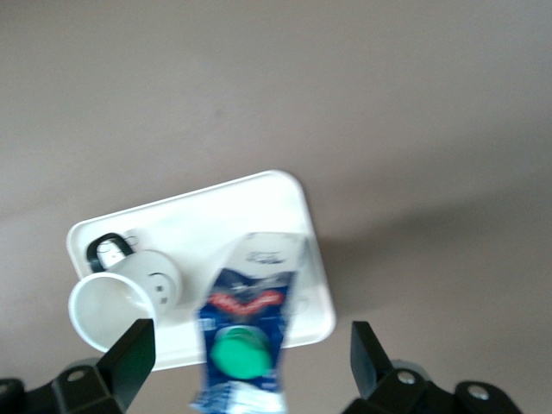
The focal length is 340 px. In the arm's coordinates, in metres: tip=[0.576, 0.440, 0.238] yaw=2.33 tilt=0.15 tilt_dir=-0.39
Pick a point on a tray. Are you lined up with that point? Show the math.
Tray: at (196, 228)
Where the gripper would land: (294, 224)
Gap right in the image ≈ -0.121 m
Gap up in the image ≈ -0.007 m
Image right, in the arm's axes = (cos(yaw), sin(yaw)) = (cos(2.33), sin(2.33)) = (-0.688, 0.725)
Image up, in the arm's axes = (-sin(yaw), cos(yaw)) = (-0.725, -0.688)
Move = gap right × image right + gap up × image up = -0.121 × (-0.688, 0.725) + (-0.007) × (-0.725, -0.688) = (0.088, -0.083) m
Target = tip + move = (0.576, 0.440) + (0.088, -0.083) = (0.664, 0.357) m
Length of the move = √(0.088² + (-0.083)²) = 0.121 m
Lined up (within 0.02 m)? 0.121 ≥ 0.02, so no
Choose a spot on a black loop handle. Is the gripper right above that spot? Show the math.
Black loop handle: at (95, 262)
Where the gripper would land: (294, 224)
Gap right in the image ≈ -0.220 m
Gap up in the image ≈ -0.035 m
Image right, in the arm's axes = (cos(yaw), sin(yaw)) = (cos(2.33), sin(2.33)) = (-0.688, 0.725)
Image up, in the arm's axes = (-sin(yaw), cos(yaw)) = (-0.725, -0.688)
Move = gap right × image right + gap up × image up = -0.220 × (-0.688, 0.725) + (-0.035) × (-0.725, -0.688) = (0.177, -0.135) m
Target = tip + move = (0.576, 0.440) + (0.177, -0.135) = (0.753, 0.305) m
Length of the move = √(0.177² + (-0.135)²) = 0.223 m
Lined up (within 0.02 m)? 0.223 ≥ 0.02, so no
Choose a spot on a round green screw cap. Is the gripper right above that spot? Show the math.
Round green screw cap: at (240, 355)
Where the gripper would land: (294, 224)
Gap right in the image ≈ -0.019 m
Gap up in the image ≈ -0.044 m
Image right, in the arm's axes = (cos(yaw), sin(yaw)) = (cos(2.33), sin(2.33)) = (-0.688, 0.725)
Image up, in the arm's axes = (-sin(yaw), cos(yaw)) = (-0.725, -0.688)
Move = gap right × image right + gap up × image up = -0.019 × (-0.688, 0.725) + (-0.044) × (-0.725, -0.688) = (0.045, 0.016) m
Target = tip + move = (0.576, 0.440) + (0.045, 0.016) = (0.621, 0.456) m
Length of the move = √(0.045² + 0.016²) = 0.048 m
Lined up (within 0.02 m)? 0.048 ≥ 0.02, so no
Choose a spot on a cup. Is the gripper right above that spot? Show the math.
Cup: at (141, 288)
Where the gripper would land: (294, 224)
Gap right in the image ≈ -0.156 m
Gap up in the image ≈ -0.056 m
Image right, in the arm's axes = (cos(yaw), sin(yaw)) = (cos(2.33), sin(2.33)) = (-0.688, 0.725)
Image up, in the arm's axes = (-sin(yaw), cos(yaw)) = (-0.725, -0.688)
Move = gap right × image right + gap up × image up = -0.156 × (-0.688, 0.725) + (-0.056) × (-0.725, -0.688) = (0.148, -0.075) m
Target = tip + move = (0.576, 0.440) + (0.148, -0.075) = (0.724, 0.365) m
Length of the move = √(0.148² + (-0.075)²) = 0.166 m
Lined up (within 0.02 m)? 0.166 ≥ 0.02, so no
